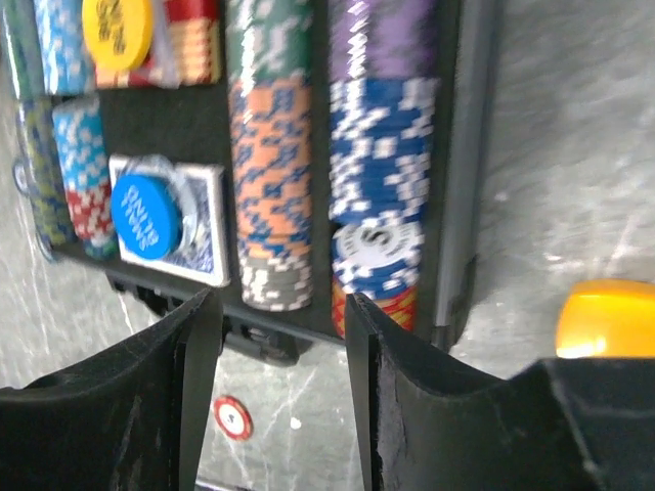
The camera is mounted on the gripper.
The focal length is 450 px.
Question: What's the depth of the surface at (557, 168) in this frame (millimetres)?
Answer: 199 millimetres

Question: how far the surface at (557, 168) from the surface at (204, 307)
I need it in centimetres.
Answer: 16.4 centimetres

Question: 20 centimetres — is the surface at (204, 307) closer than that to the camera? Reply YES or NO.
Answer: YES

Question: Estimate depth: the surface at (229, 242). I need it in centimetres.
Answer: 23.8 centimetres

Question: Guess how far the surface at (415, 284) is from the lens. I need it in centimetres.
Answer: 19.1 centimetres

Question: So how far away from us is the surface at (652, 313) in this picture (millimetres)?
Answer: 177 millimetres

